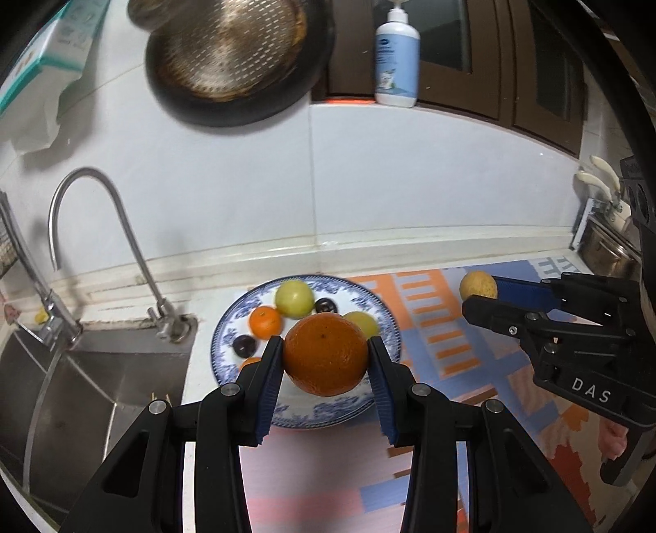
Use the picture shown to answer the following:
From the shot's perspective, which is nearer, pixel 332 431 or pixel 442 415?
pixel 442 415

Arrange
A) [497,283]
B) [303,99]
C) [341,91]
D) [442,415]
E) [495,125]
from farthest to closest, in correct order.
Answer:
[495,125] → [341,91] → [303,99] → [497,283] → [442,415]

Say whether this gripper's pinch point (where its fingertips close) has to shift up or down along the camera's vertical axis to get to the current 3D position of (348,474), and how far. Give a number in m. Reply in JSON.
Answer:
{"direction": "down", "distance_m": 0.133}

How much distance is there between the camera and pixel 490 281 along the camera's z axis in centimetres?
13.1

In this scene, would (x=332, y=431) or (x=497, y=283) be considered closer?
(x=497, y=283)

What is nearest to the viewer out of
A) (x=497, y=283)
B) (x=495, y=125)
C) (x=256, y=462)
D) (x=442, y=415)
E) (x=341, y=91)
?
(x=442, y=415)

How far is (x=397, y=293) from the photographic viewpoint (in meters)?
0.348

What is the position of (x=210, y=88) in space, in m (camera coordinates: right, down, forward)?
(-0.120, -0.199, 0.187)

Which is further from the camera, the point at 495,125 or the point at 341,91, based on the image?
the point at 495,125

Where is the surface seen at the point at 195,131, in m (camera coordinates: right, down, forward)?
(-0.160, -0.182, 0.243)

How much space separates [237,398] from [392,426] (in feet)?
0.164

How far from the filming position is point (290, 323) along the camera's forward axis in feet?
1.012

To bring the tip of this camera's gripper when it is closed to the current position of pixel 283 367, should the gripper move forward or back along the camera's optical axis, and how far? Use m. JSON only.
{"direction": "back", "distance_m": 0.022}

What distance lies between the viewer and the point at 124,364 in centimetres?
26.8

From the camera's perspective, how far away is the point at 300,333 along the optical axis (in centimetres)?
10.5

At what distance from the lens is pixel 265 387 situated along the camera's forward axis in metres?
0.080

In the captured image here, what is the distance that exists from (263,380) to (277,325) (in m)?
0.204

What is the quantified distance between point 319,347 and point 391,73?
1.111 ft

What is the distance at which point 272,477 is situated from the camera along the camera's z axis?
6.52 inches

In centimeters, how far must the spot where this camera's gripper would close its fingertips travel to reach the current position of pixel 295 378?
3.1

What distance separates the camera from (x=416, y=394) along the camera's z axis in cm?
7.3

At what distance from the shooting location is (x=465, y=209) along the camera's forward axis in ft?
1.215

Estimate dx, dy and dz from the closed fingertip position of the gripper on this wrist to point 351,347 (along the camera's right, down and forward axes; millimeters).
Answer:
(12, -6, -28)

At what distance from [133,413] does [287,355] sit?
28.5 cm

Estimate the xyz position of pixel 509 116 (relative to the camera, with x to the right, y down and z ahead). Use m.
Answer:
(0.366, -0.323, 0.319)

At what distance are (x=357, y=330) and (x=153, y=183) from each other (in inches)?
13.16

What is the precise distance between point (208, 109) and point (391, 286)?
1.099ft
